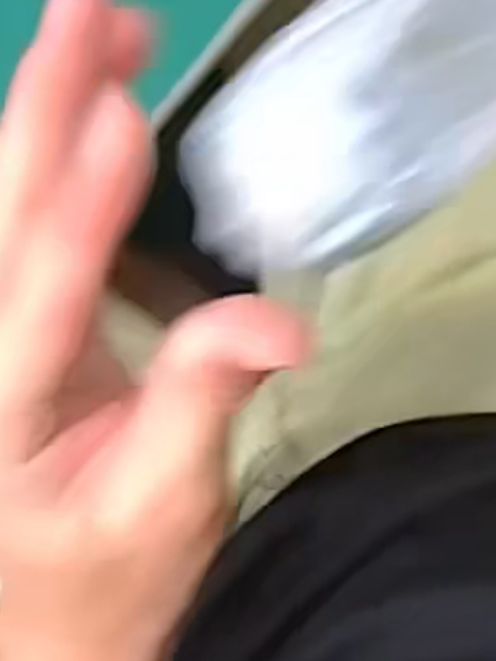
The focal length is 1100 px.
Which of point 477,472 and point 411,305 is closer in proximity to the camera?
point 477,472

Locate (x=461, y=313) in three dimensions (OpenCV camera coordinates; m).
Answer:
(0.095, -0.008, 0.490)

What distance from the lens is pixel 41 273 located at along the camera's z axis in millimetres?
210

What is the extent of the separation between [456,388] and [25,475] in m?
0.26

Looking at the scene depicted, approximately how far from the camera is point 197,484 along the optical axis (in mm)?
240

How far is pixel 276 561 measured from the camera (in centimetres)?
42.0

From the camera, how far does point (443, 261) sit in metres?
0.51

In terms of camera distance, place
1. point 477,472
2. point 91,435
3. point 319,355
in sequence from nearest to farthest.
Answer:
point 91,435 < point 477,472 < point 319,355

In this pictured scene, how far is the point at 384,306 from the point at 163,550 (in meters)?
0.27

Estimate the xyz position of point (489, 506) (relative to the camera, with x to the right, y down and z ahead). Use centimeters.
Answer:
(8.5, 6.1, 39.2)

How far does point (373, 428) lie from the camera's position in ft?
1.50

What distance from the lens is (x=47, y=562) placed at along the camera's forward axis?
242 mm

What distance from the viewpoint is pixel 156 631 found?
0.891 feet

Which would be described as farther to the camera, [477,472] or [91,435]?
[477,472]

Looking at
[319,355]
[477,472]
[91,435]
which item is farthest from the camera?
[319,355]

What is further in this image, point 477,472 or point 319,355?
point 319,355

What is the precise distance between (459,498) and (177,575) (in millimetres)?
177

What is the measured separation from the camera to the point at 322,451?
457 mm

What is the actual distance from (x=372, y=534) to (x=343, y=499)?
0.090 feet

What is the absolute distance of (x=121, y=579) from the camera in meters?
0.25

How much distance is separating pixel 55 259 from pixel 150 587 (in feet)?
0.27

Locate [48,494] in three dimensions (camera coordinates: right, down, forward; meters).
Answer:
(-0.041, 0.033, 0.237)
